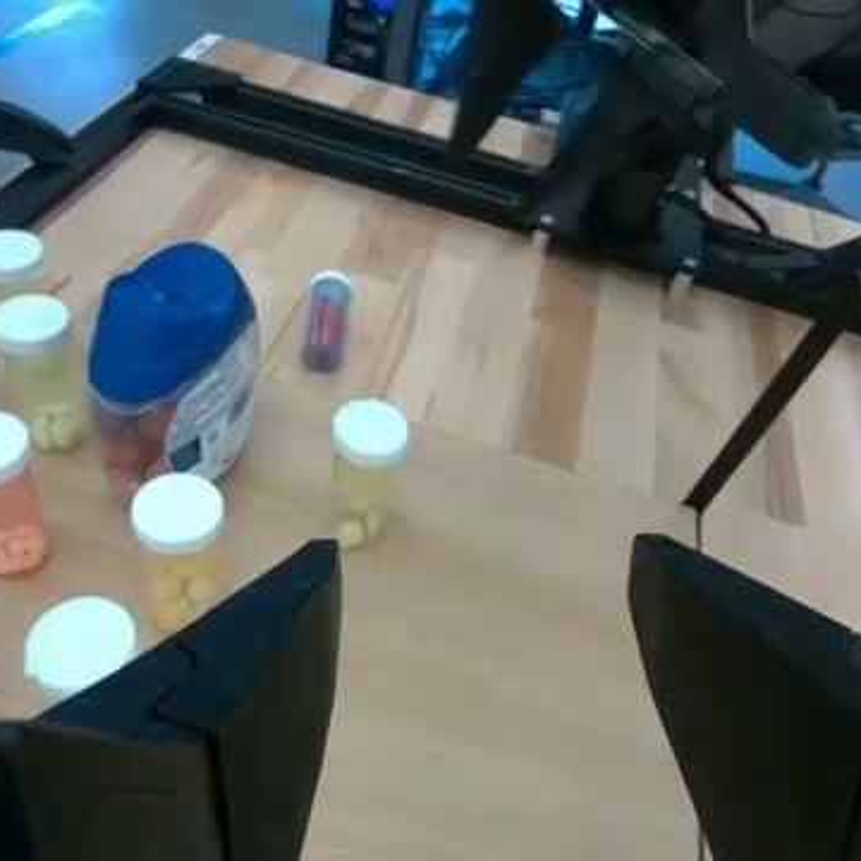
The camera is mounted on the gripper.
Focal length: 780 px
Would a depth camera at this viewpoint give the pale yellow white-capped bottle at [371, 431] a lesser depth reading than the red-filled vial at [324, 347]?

yes

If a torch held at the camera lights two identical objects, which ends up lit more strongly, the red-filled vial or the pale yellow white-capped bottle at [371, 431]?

the pale yellow white-capped bottle

